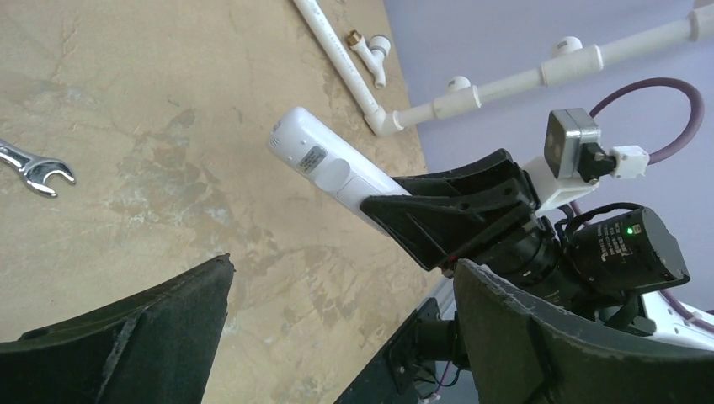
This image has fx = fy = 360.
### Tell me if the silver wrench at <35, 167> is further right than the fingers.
no

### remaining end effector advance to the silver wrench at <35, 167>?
8.6 cm

